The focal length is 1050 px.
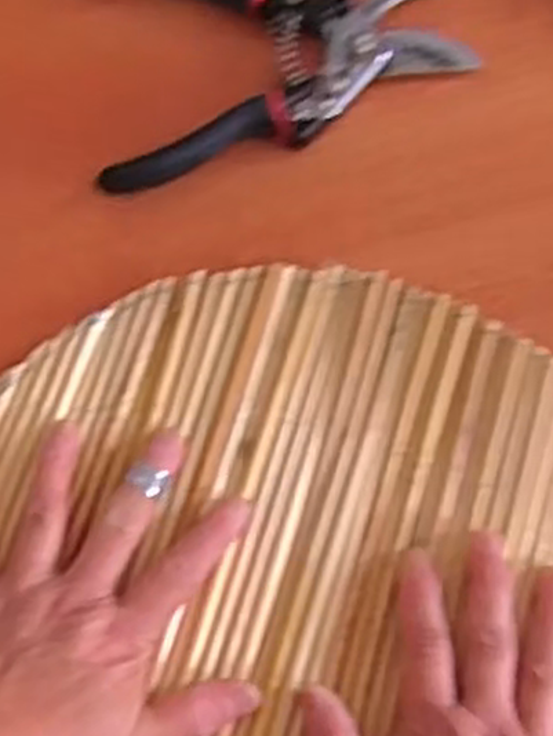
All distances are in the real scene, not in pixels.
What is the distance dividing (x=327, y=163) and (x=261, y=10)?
0.292 ft

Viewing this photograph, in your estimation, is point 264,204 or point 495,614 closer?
point 495,614

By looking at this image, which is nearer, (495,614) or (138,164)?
(495,614)

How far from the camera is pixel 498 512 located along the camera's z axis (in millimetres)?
458

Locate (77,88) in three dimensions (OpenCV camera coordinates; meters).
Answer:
(-0.100, -0.140, 0.544)

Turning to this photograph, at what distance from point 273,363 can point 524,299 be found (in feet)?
0.418

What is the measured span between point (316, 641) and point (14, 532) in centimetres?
14.0

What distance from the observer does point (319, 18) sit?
0.546m

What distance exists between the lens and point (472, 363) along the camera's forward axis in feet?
1.583

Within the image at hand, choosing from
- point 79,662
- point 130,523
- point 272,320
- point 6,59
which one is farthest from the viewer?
point 6,59

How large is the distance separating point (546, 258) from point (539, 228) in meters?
0.016

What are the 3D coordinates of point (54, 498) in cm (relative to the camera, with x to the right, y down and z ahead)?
(-9.5, 5.6, 44.6)

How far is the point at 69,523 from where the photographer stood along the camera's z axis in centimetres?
44.7

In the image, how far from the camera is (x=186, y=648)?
438 mm

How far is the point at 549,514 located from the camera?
45.8 cm

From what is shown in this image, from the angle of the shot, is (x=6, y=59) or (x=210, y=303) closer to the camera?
(x=210, y=303)

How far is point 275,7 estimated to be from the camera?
0.548 meters

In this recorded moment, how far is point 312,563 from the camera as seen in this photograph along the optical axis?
0.452 m

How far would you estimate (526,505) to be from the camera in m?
0.459

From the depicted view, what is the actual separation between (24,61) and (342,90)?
162 mm

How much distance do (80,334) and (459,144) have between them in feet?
0.692

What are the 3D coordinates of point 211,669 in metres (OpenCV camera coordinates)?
(-0.027, 0.128, 0.435)

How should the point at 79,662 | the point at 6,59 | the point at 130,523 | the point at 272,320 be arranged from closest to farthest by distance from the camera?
the point at 79,662
the point at 130,523
the point at 272,320
the point at 6,59
